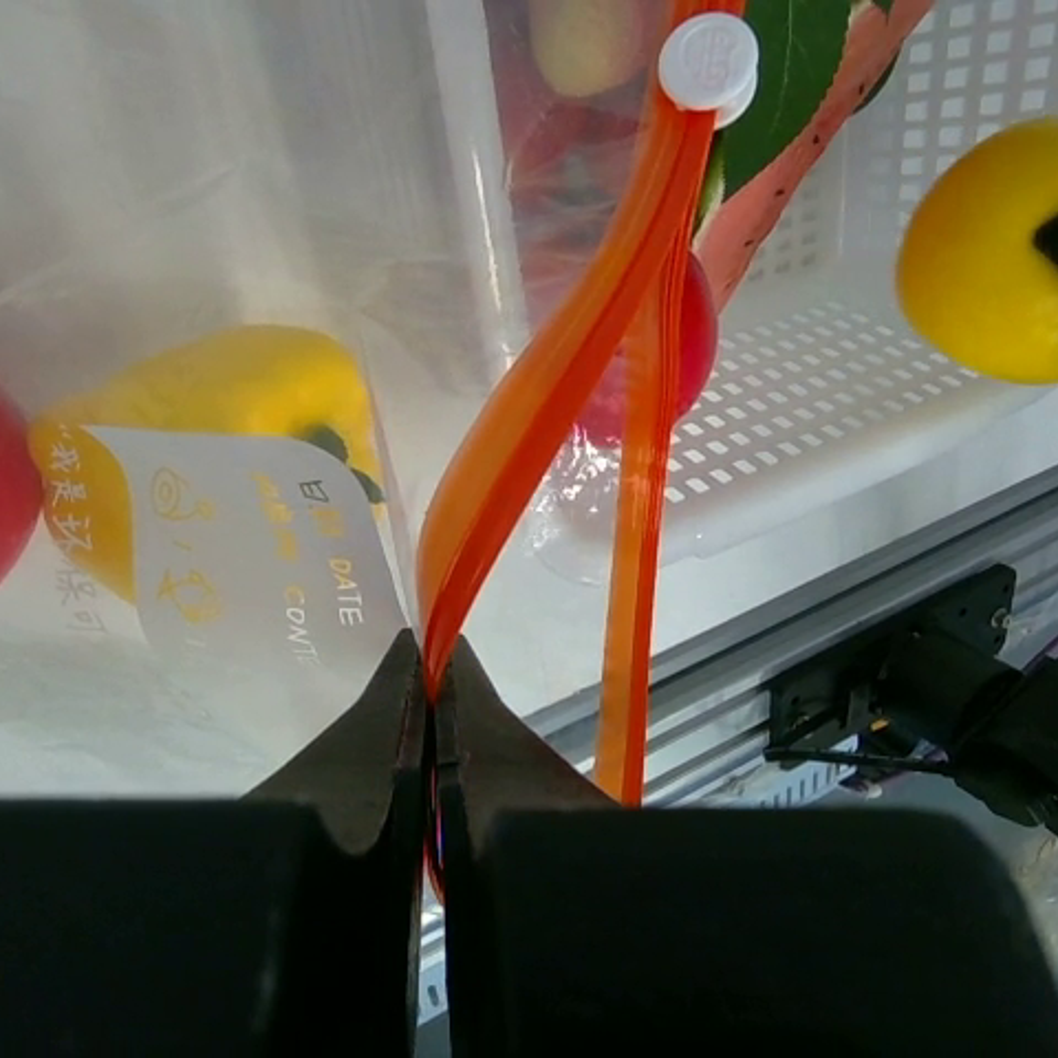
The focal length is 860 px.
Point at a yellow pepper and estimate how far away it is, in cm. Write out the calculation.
Pixel: (986, 298)
Endpoints: (992, 374), (1048, 120)
Size in the image = √((1048 − 992)² + (374 − 120)²) = 260 px
Actual size ≈ 7.6 cm
Distance = focal length × actual size ÷ size in the image = 860 × 7.6 ÷ 260 = 25.1 cm
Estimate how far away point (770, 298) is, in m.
0.376
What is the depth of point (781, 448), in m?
0.306
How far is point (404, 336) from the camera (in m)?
0.322
